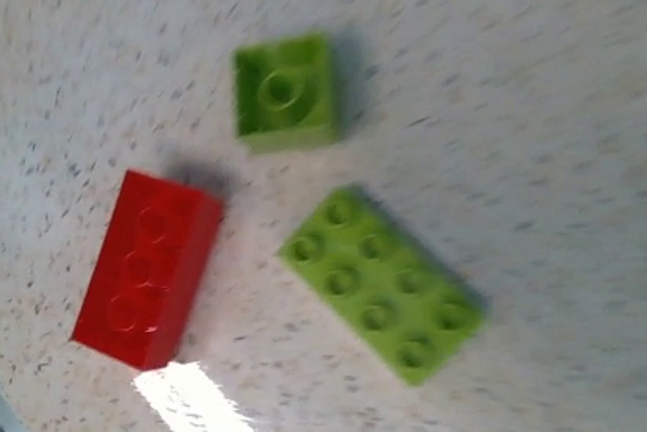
Prompt: One person says the green brick at pixel (396, 296) is left of the red lego at pixel (163, 226) in the camera view; another says right. Which word did the mistaken person use: left or right?
Response: left

Prompt: If this photo were flipped left to right, would the red lego at pixel (163, 226) appear to the left or right of the green brick at pixel (396, 296)?
Response: right

